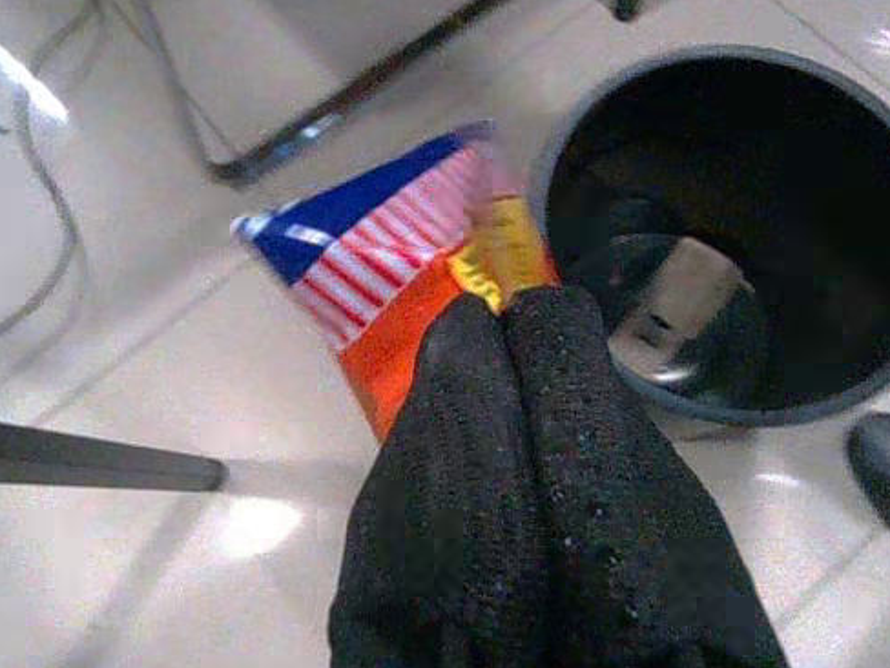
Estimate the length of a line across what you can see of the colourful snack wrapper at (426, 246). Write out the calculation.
Real size ~ 4.2 cm
Edges: (318, 323), (515, 185)
Size in the image = sqrt((515 - 318)**2 + (323 - 185)**2) = 241 px
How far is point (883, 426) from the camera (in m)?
0.632
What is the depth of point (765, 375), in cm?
65.6
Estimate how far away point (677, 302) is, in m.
0.699
